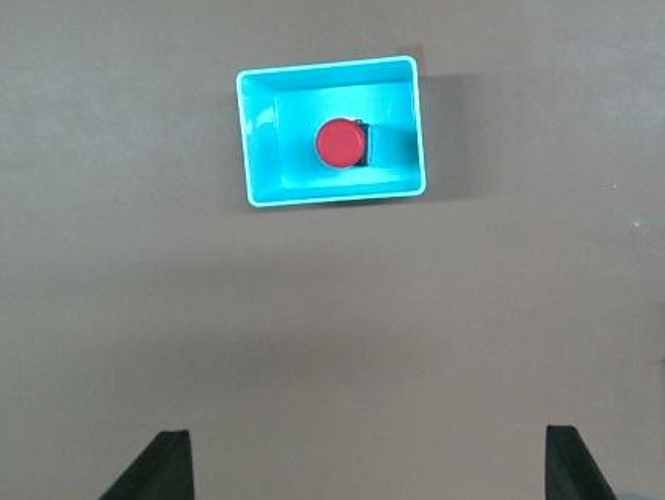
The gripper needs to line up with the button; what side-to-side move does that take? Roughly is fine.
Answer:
It comes to 45 millimeters to the left.
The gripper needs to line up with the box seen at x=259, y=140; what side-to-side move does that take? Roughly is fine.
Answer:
It comes to 117 millimeters to the left.
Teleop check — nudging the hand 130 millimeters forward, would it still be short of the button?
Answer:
yes
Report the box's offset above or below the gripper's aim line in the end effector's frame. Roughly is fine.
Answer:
96 millimeters up.
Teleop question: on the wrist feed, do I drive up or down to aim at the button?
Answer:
Needs to go up.
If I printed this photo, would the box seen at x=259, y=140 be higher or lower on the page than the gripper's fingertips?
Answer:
The box seen at x=259, y=140 is higher in the photo.
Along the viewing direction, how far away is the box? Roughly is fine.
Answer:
505 millimeters from the camera.
